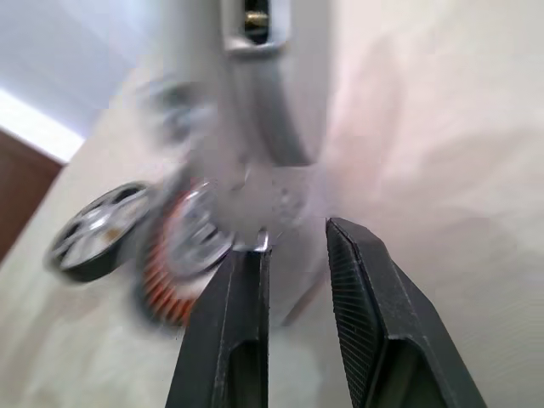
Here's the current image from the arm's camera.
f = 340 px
Question: How far back from the lens is point x=242, y=71?
Answer: 6.3 cm

Question: Estimate the distance between the camera and point x=67, y=36.
Answer: 86.9 cm

Question: How far does the camera sit from point x=188, y=280?
Answer: 15.8 cm

